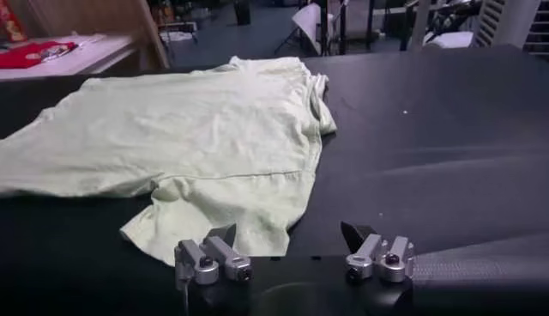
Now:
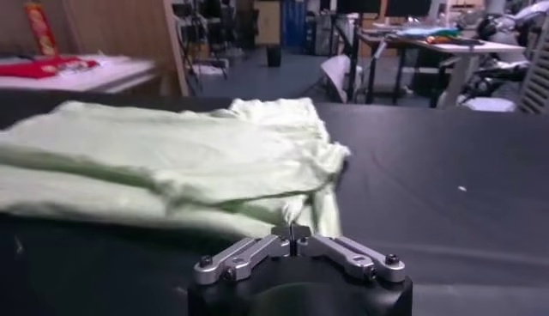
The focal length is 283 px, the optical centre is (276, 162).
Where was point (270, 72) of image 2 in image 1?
[241, 31]
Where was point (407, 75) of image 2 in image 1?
[378, 18]
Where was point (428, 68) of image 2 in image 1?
[397, 8]
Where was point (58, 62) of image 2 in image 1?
[38, 48]
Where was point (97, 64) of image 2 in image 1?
[76, 46]
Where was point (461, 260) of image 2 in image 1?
[398, 155]
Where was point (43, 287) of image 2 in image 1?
[131, 208]
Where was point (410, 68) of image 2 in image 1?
[380, 10]
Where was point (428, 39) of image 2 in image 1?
out of view
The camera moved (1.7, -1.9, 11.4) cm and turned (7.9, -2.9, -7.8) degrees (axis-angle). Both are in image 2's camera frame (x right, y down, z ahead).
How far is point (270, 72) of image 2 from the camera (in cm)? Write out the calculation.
Same point in image 1: (241, 31)
Lens distortion: small
Corrected for the turn = (241, 31) rotated by (-7.9, 2.9, 7.8) degrees = (271, 74)
Shift in y = 74 - 72 = 2 px, too small to triangulate
Depth ~ 459.7 cm
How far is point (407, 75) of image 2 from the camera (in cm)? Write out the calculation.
Same point in image 1: (378, 18)
Lens distortion: small
Corrected for the turn = (378, 18) rotated by (-7.9, 2.9, 7.8) degrees = (404, 77)
Shift in x = 404 - 407 = -3 px, too small to triangulate
Depth ~ 365.1 cm
